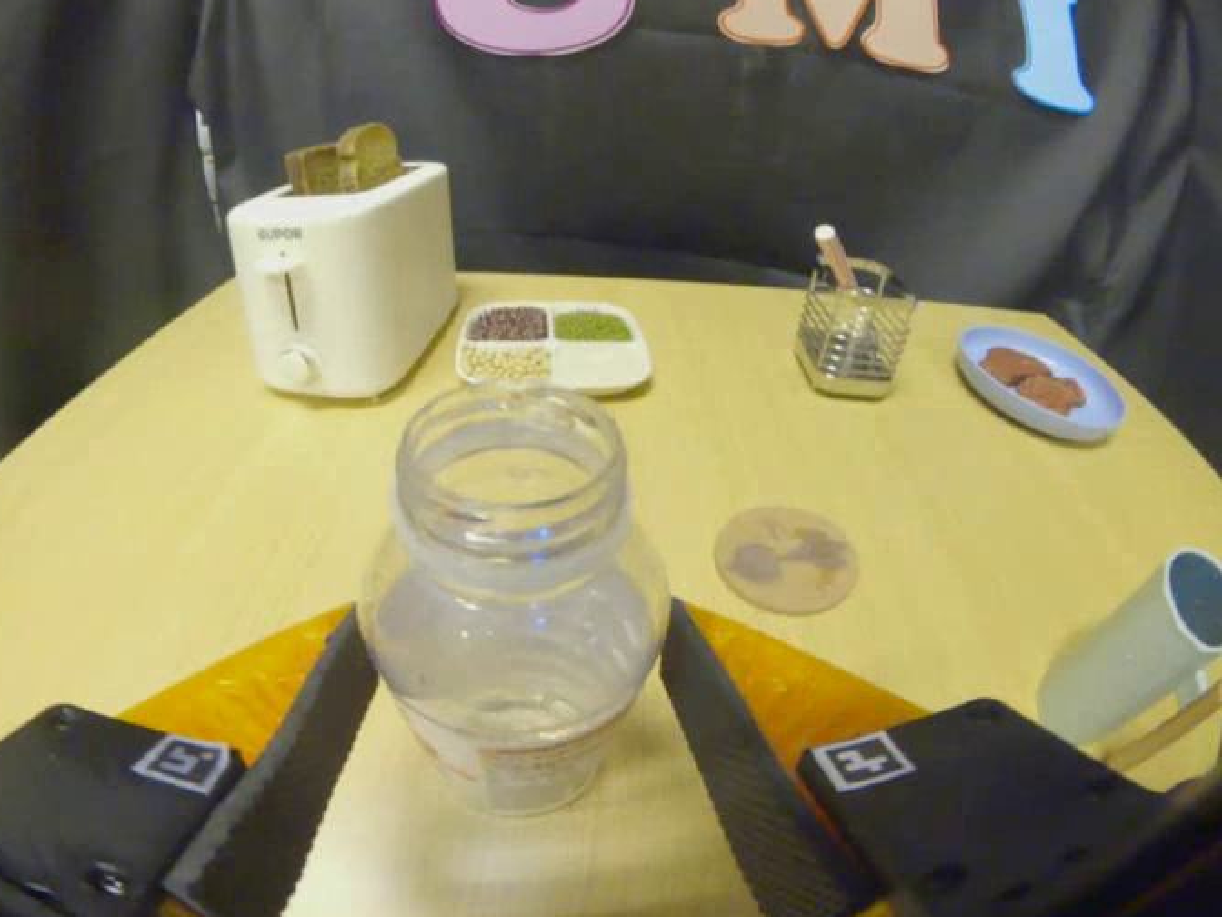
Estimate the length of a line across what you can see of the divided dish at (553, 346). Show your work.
Real size ≈ 15.2 cm
Edge pixels: (455, 349), (650, 349)
Size in the image = 650 - 455 = 195 px
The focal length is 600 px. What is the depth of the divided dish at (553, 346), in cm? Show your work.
Depth = focal length · real size / size in the image = 600 · 15.2 / 195 = 46.8 cm
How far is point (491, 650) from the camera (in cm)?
10.2
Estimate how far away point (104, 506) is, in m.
0.305
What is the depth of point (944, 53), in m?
0.541
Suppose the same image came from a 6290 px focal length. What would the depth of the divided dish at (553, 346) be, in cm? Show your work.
Depth = focal length · real size / size in the image = 6290 · 15.2 / 195 = 490.3 cm
